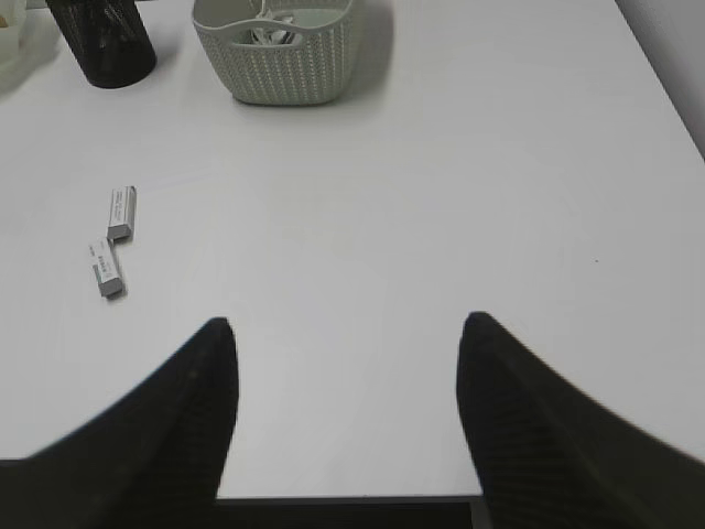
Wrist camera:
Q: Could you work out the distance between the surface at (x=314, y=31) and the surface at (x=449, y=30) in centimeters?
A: Approx. 19.6 cm.
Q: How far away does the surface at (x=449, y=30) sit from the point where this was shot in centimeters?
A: Approx. 58.9 cm.
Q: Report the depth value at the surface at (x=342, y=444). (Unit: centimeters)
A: Approx. 32.9 cm.
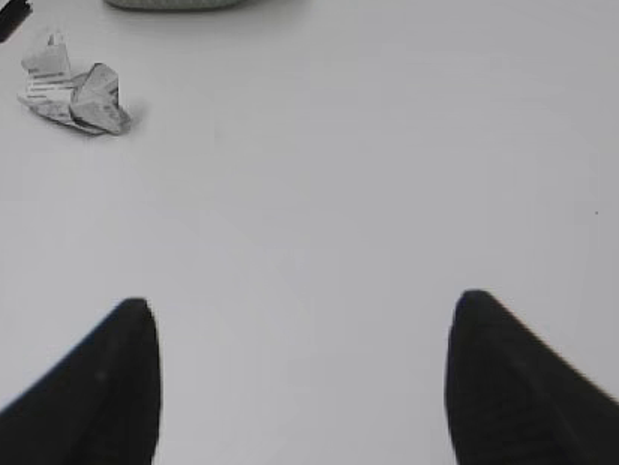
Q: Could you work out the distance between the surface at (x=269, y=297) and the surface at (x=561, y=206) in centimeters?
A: Approx. 17.0 cm.
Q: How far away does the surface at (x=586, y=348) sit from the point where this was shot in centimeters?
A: Approx. 36.1 cm.
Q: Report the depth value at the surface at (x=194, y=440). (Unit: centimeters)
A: Approx. 35.0 cm.
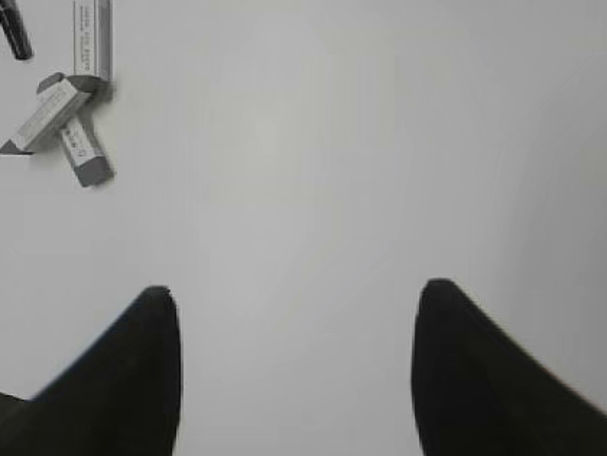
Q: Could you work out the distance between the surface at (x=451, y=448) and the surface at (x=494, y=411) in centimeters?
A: Approx. 2.1 cm.
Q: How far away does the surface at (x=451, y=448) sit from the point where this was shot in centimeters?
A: Approx. 10.1 cm.
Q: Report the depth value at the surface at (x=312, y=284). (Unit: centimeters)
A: Approx. 36.1 cm.
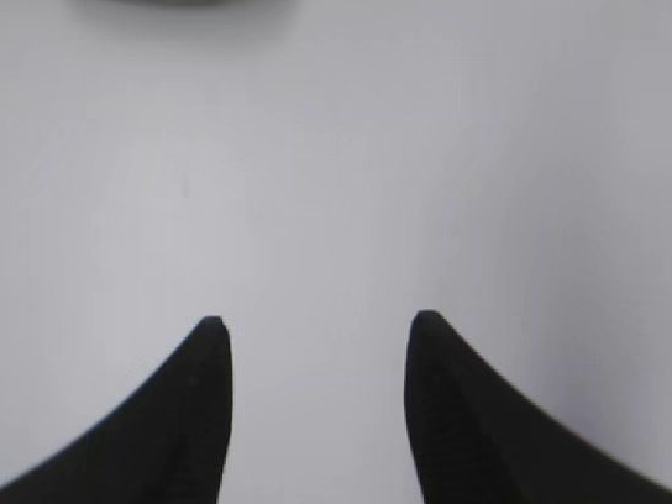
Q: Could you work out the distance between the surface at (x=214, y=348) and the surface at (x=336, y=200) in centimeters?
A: Approx. 27.9 cm.
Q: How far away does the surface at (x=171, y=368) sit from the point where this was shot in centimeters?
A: Approx. 9.5 cm.
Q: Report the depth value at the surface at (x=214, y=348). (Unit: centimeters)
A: Approx. 10.2 cm.
